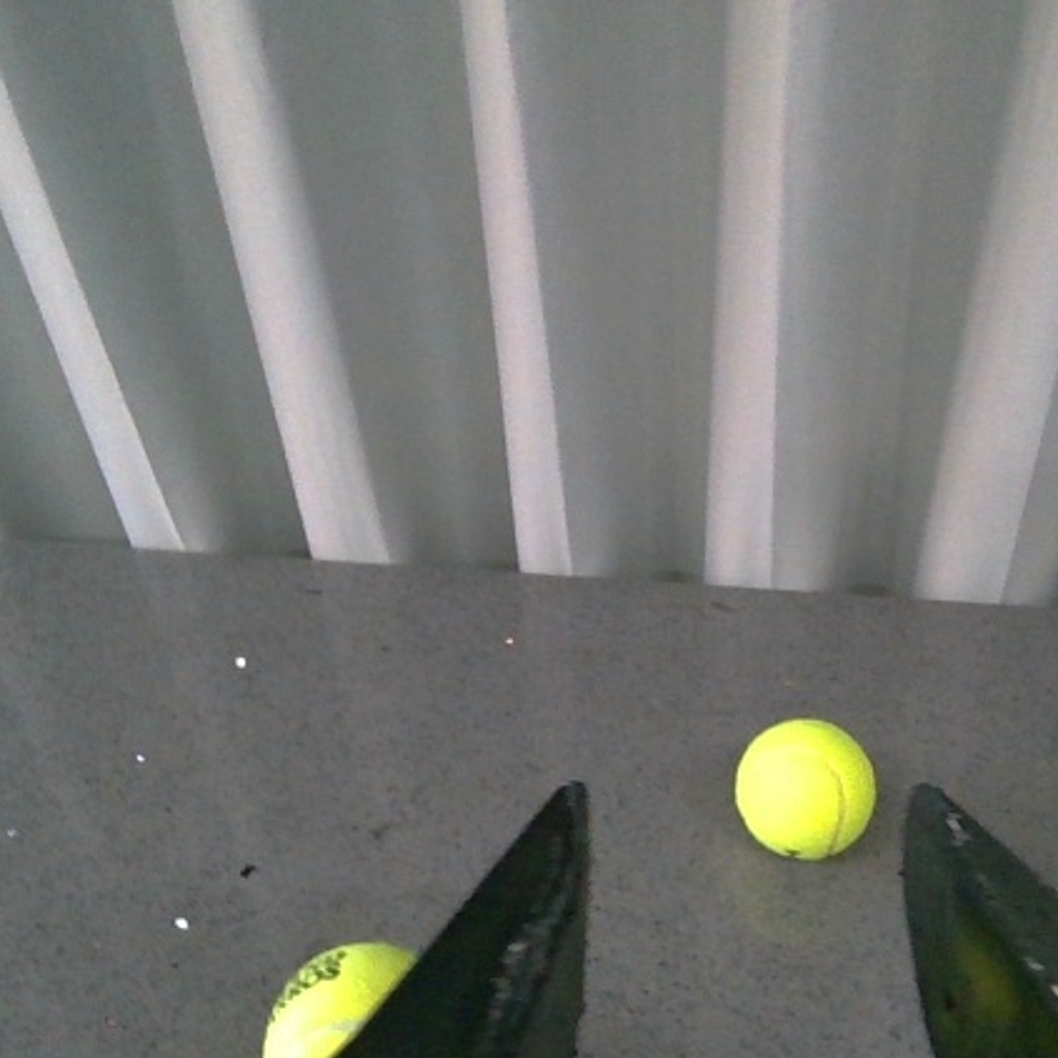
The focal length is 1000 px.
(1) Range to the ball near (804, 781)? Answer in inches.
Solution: 18.3 in.
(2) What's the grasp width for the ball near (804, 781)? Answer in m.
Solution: 0.066 m.
